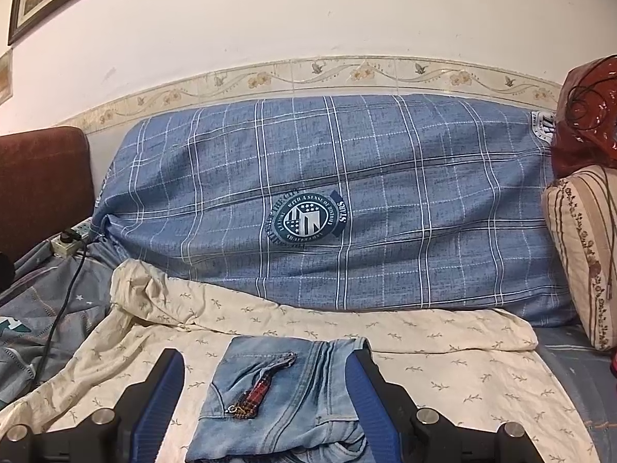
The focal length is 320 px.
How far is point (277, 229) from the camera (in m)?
0.598
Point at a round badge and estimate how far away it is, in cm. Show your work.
Position in the image: (300, 217)
Edges: (267, 220), (346, 217)
Span in the image = √((346 - 267)² + (220 - 217)²) = 79 px
Actual span ≈ 15.3 cm
Depth = focal length · actual span / span in the image = 320 · 15.3 / 79 = 62.0 cm
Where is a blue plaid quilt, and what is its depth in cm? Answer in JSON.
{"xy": [346, 201], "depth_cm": 58.9}
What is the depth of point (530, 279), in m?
0.456
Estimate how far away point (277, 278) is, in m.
0.609
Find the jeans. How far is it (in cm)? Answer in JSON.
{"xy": [277, 427], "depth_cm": 28.7}
